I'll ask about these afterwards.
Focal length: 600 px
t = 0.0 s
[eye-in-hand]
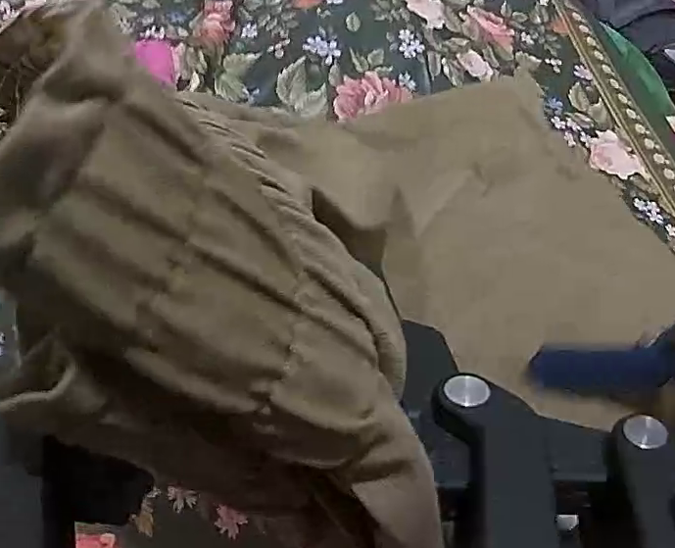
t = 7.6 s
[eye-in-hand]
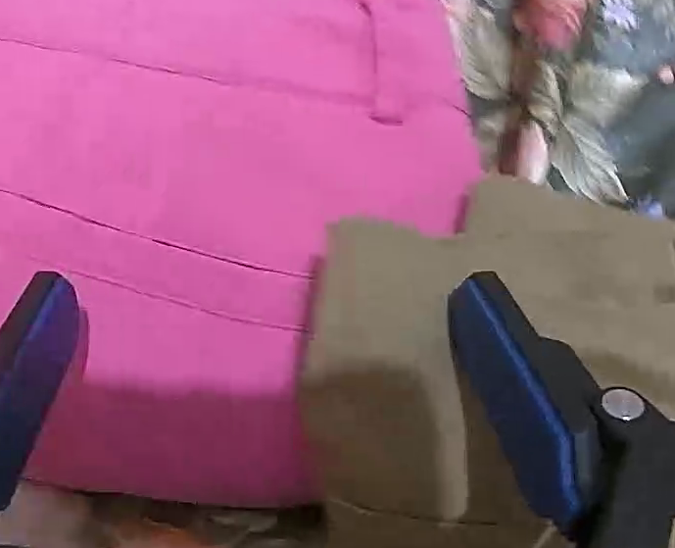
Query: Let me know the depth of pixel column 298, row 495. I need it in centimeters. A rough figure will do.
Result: approximately 14 cm
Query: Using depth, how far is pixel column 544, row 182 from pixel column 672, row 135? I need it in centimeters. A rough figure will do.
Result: approximately 5 cm
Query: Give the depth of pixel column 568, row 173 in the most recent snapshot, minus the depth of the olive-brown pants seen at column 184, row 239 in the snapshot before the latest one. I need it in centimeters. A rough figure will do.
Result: 10 cm
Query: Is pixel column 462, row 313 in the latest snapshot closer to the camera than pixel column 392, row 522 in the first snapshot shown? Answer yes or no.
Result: no
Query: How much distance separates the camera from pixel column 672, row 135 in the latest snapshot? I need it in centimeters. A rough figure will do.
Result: approximately 17 cm
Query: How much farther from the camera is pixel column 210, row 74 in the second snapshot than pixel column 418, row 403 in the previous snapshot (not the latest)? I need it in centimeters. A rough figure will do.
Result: 7 cm
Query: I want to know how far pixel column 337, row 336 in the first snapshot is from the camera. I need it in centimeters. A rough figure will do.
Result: approximately 8 cm
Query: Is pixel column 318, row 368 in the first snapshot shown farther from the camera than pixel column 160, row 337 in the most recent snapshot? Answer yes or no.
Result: no
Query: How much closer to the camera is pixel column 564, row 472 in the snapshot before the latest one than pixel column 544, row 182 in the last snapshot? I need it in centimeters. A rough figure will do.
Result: 8 cm
